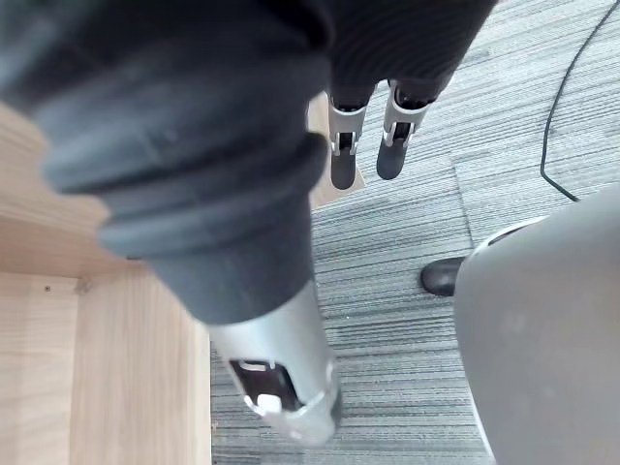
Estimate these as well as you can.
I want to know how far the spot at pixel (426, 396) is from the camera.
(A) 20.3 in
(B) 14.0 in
(A)
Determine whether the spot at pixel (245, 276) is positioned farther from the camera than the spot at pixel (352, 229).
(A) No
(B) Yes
(A)
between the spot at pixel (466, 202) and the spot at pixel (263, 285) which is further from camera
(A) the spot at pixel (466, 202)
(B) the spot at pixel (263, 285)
(A)
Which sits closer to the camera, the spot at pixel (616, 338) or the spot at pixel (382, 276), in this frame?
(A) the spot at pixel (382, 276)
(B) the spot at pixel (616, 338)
(B)
